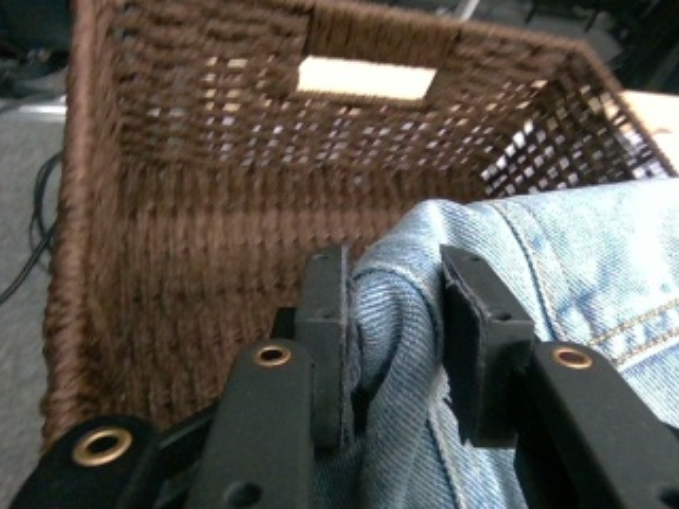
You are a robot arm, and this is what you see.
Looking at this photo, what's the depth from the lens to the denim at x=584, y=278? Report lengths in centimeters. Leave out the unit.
13.3
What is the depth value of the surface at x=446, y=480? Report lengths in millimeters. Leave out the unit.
93
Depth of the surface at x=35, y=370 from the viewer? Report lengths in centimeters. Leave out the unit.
81.1
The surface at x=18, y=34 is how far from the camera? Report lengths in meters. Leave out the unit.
1.040
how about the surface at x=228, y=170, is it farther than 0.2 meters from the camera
Yes
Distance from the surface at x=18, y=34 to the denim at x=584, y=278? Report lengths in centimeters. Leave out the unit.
130.0
